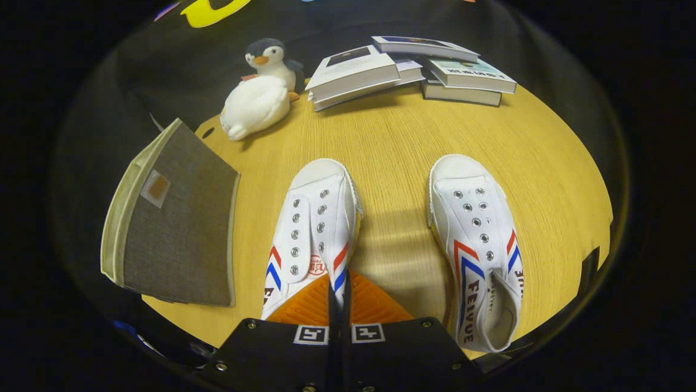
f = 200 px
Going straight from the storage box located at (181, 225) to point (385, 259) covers 0.252 meters.
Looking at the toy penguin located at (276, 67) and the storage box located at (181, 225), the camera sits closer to the storage box.
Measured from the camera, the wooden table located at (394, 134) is 0.291 meters away.
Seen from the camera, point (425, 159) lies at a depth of 0.254 meters.
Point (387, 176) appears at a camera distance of 0.256 meters.
